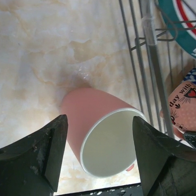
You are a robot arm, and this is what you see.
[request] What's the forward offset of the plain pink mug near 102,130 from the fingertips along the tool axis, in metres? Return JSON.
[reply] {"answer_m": 0.028}
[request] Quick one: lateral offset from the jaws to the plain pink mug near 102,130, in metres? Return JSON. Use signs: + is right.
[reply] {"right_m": 0.004}
